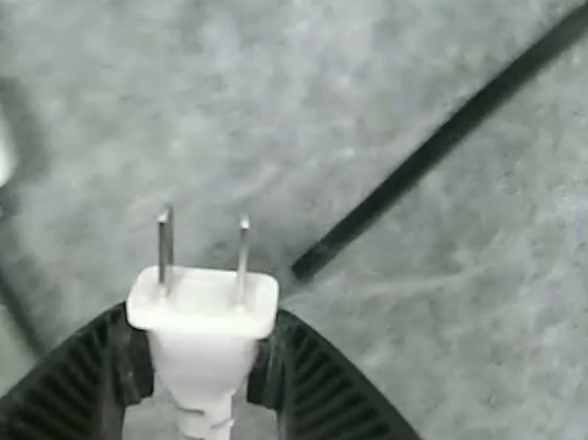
> So how far is the spot at pixel x=99, y=366 from the spot at pixel x=423, y=95? (in cm) Round it.
approx. 11 centimeters
> Quick one: depth of the spot at pixel x=556, y=399? (in cm) Round it.
approx. 23 centimeters
> I need to know if the spot at pixel x=99, y=366 is closer than 8 centimeters to the camera.
nope
